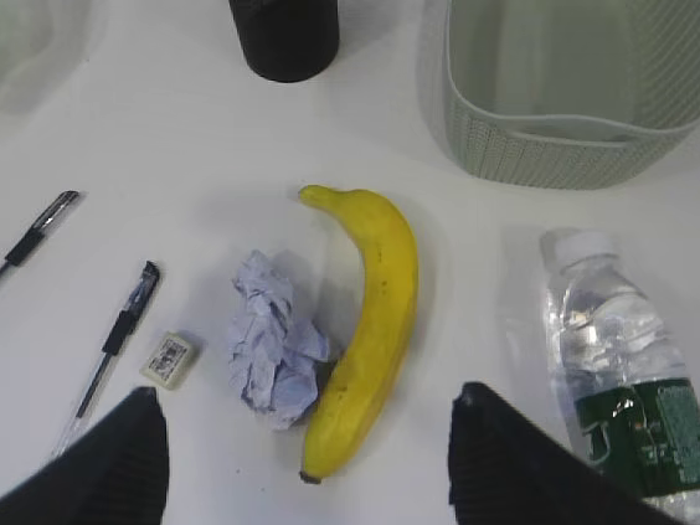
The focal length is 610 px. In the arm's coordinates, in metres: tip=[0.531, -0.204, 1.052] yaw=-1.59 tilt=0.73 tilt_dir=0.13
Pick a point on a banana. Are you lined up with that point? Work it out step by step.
Banana: pixel (370, 324)
Spot straight below the gripper: (352, 436)
Offset right in the image: about 0.013 m
Offset up in the image: about 0.064 m
Image right, in the arm's axes = (cos(yaw), sin(yaw)) = (cos(-1.59), sin(-1.59)) = (-0.019, -1.000)
Image up, in the arm's axes = (-sin(yaw), cos(yaw)) = (1.000, -0.019)
Move = offset right * image right + offset up * image up = 0.013 * (-0.019, -1.000) + 0.064 * (1.000, -0.019) = (0.064, -0.014) m
Target = tip + move = (0.531, -0.204) + (0.064, -0.014) = (0.595, -0.218) m
Length of the move = sqrt(0.064^2 + (-0.014)^2) = 0.066 m
Lined up (within 0.02 m)? 0.066 >= 0.02, so no
